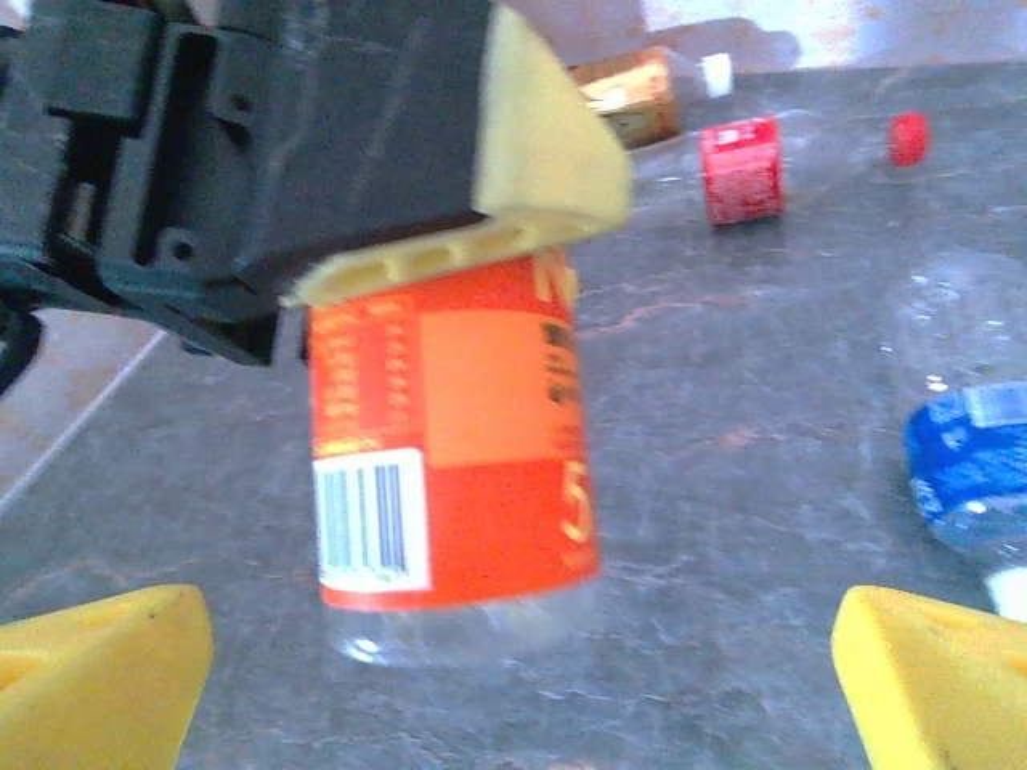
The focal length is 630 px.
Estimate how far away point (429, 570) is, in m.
0.110
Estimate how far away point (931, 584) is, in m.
0.264
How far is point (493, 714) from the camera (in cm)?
29.5
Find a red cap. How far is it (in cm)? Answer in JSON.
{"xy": [910, 129], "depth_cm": 36.5}
